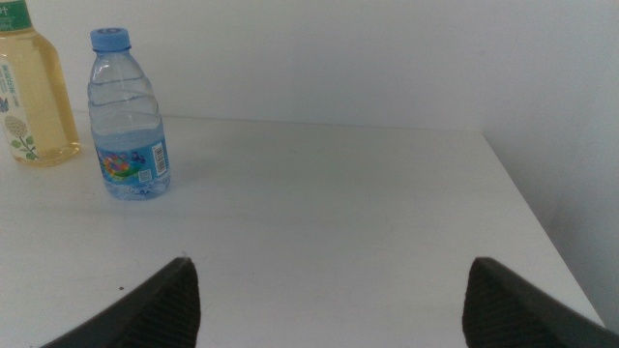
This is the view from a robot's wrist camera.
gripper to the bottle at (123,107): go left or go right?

left

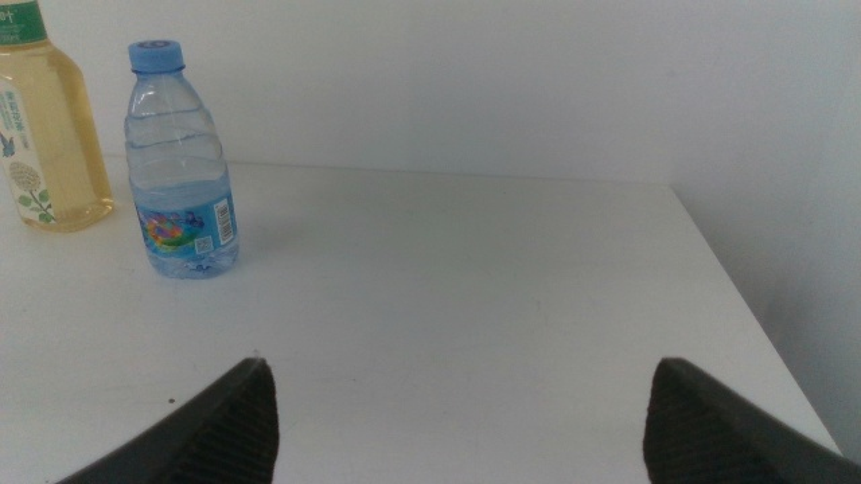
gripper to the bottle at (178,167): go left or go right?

left

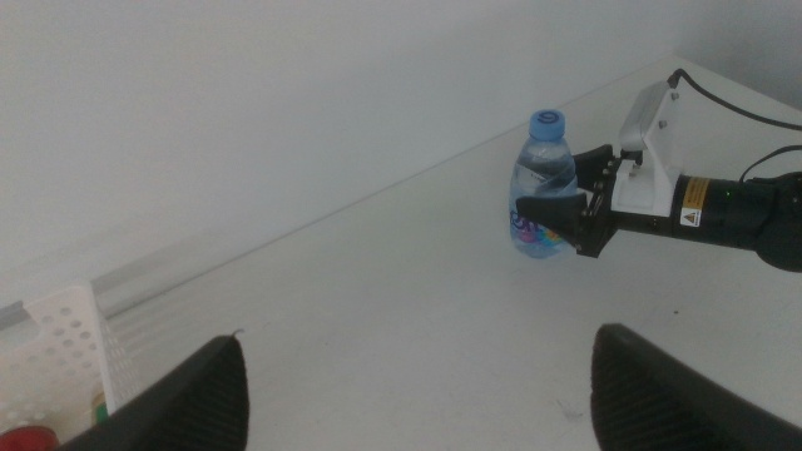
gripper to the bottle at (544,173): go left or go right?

right

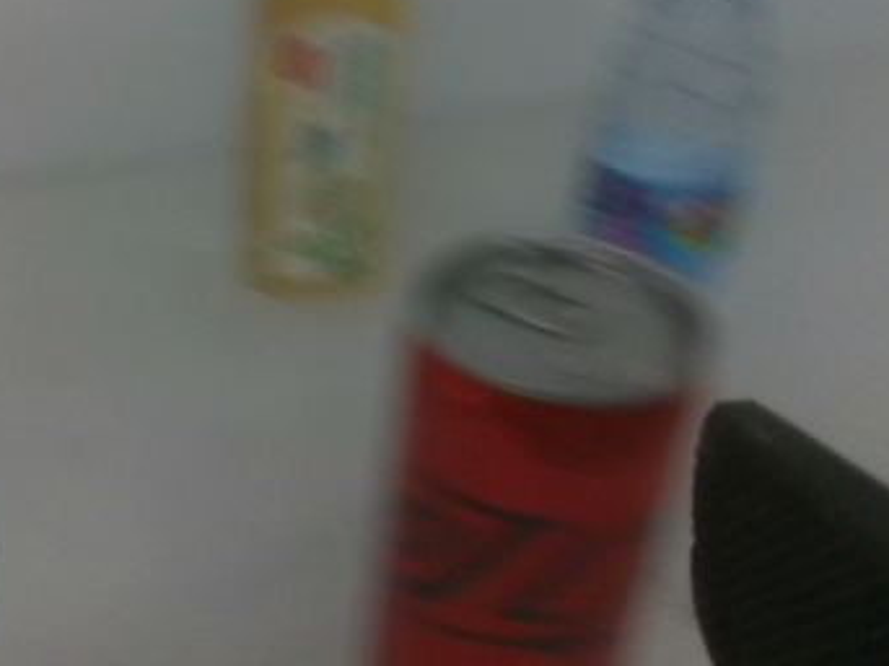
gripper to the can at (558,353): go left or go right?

right

